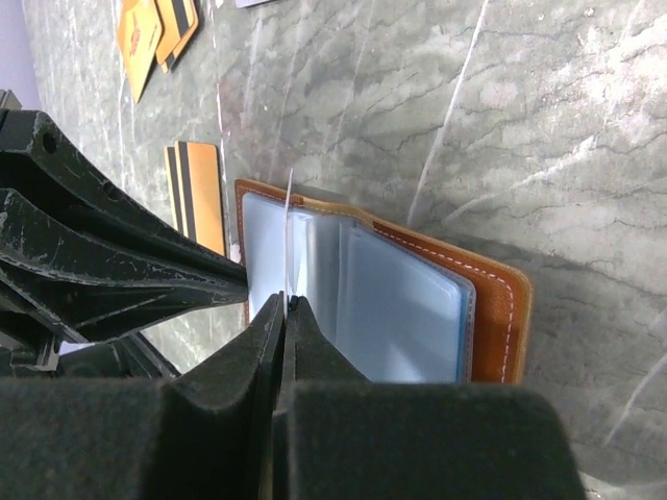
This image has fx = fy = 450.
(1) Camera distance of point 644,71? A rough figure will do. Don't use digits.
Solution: Four inches.
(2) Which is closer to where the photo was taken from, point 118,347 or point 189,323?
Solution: Point 189,323.
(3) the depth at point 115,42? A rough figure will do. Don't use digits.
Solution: Thirteen inches.
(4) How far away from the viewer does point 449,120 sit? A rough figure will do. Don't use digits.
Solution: Five inches.
